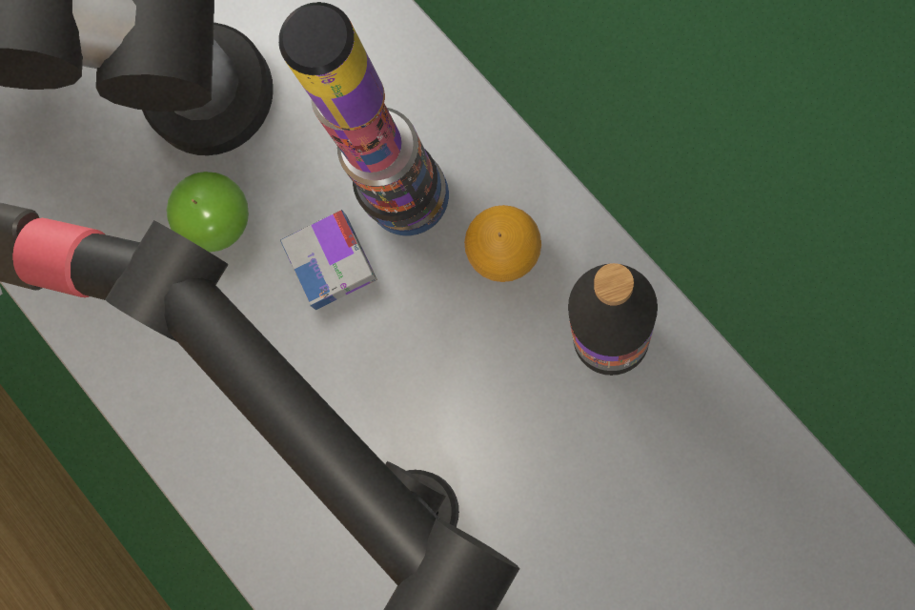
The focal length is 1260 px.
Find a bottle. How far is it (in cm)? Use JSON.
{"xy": [612, 317], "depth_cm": 102.1}
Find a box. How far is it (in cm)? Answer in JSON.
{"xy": [328, 259], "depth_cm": 127.3}
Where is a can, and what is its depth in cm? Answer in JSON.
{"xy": [332, 65], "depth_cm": 85.9}
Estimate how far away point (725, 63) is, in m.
2.189
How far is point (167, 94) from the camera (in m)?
1.175
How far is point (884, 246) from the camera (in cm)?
210.6
